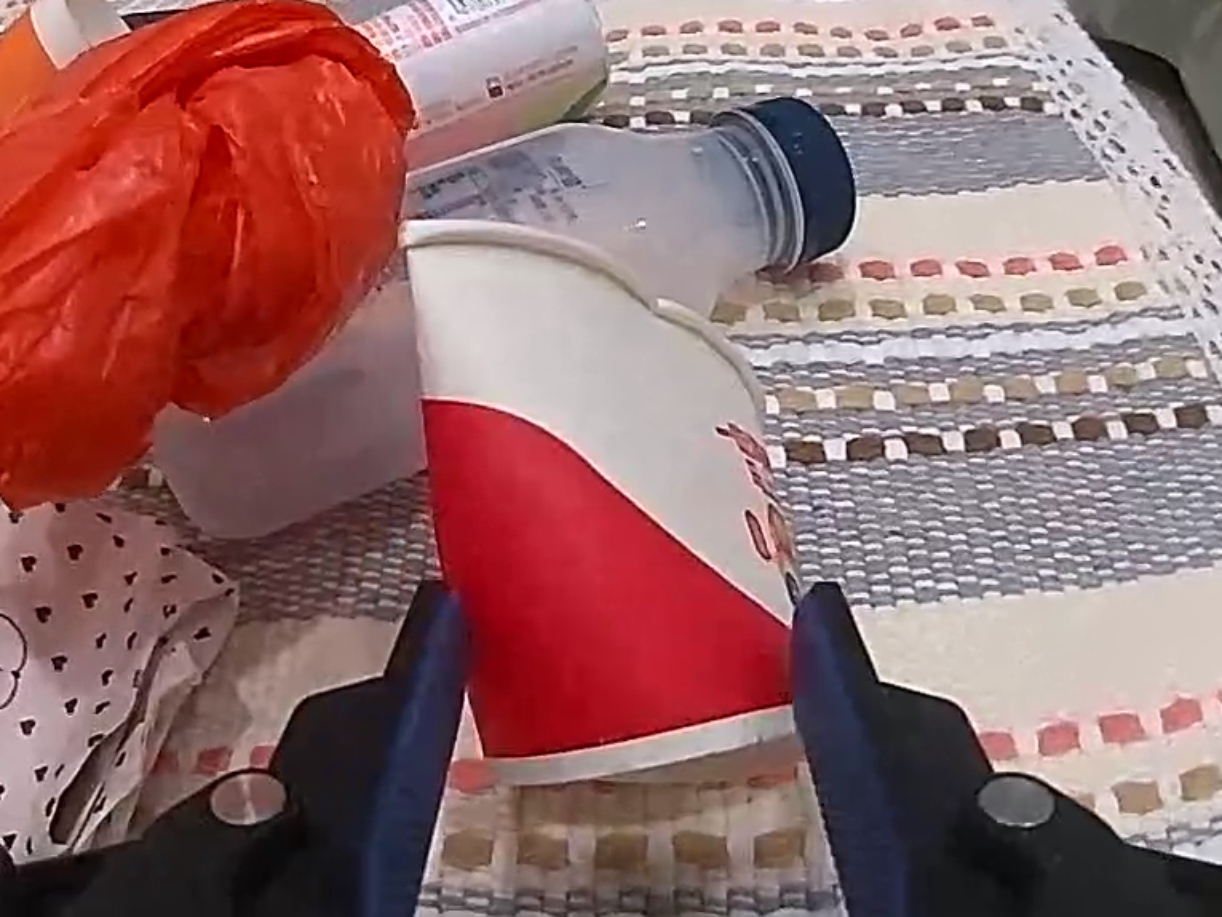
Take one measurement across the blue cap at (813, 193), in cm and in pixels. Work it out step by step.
True span ≈ 3.8 cm
Edge pixels: (781, 97), (833, 252)
Span in pixels = sqrt((833 - 781)^2 + (252 - 97)^2) = 163 px
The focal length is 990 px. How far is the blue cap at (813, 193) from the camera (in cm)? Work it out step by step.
Distance = focal length * true span / span in pixels = 990 * 3.8 / 163 = 23.1 cm
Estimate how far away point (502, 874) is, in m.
0.148
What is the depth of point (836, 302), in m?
0.233
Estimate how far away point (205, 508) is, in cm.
18.6
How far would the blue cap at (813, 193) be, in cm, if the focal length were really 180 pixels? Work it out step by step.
Distance = focal length * true span / span in pixels = 180 * 3.8 / 163 = 4.2 cm
